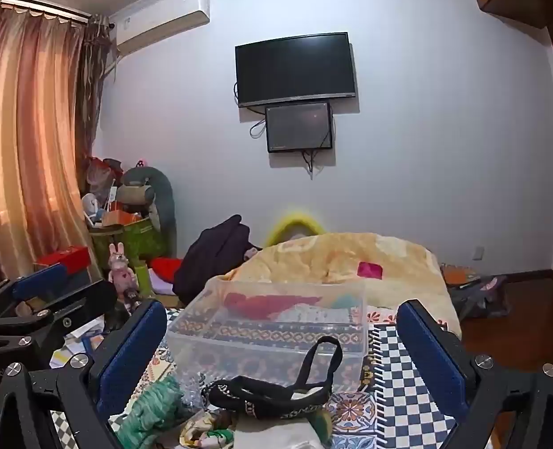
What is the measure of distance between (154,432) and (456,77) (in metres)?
2.033

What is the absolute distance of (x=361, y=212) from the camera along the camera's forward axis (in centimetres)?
166.1

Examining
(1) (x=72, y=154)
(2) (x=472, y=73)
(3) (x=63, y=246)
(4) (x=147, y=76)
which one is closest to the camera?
(2) (x=472, y=73)

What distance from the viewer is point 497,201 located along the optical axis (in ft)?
4.613

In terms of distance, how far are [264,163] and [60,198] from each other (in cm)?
145.7

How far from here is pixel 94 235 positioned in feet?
5.257

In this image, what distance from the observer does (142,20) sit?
59.16 inches

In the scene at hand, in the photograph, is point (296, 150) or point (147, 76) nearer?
point (296, 150)

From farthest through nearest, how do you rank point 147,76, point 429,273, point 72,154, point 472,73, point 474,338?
1. point 147,76
2. point 72,154
3. point 472,73
4. point 474,338
5. point 429,273

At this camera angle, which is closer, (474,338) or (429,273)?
(429,273)

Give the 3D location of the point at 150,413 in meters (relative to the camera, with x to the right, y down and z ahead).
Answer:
(-0.132, 0.194, 0.213)

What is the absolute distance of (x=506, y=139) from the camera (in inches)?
50.82

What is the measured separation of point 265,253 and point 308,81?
3.497 ft

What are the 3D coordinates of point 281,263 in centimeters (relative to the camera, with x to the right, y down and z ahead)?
(1.7, 13.9, 97.1)

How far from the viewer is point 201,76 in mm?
1666

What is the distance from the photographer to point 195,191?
187.8 centimetres

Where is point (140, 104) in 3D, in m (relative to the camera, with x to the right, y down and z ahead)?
(-1.059, -0.938, 1.814)

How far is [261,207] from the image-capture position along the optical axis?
1802mm

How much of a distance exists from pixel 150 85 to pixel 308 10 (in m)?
1.282

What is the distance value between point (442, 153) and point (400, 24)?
891 millimetres

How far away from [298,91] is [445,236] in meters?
1.306

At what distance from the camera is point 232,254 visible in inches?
42.15

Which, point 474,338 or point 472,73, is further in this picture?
point 472,73
